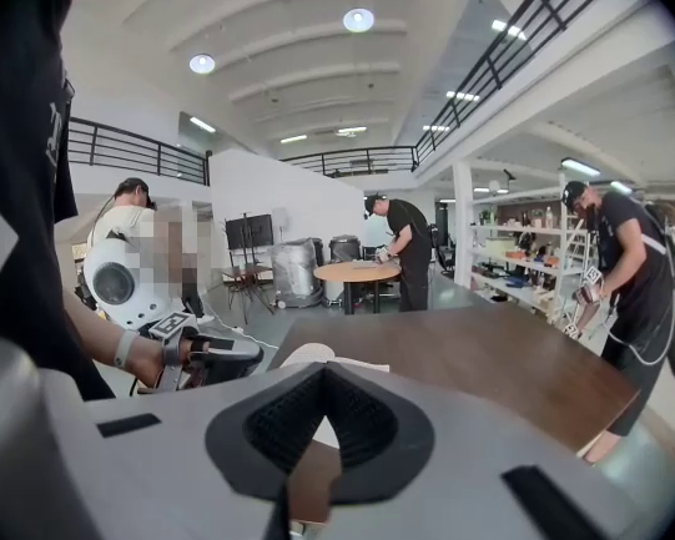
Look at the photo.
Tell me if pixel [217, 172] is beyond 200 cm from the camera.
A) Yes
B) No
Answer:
A)
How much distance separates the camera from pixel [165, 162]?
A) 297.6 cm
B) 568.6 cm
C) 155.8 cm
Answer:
A)
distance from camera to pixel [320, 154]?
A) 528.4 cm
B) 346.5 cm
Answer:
A)
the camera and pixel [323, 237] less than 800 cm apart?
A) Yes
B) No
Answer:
A)
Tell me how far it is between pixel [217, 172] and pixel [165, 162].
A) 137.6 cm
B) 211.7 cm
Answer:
A)
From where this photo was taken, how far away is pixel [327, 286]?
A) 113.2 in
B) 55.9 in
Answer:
A)
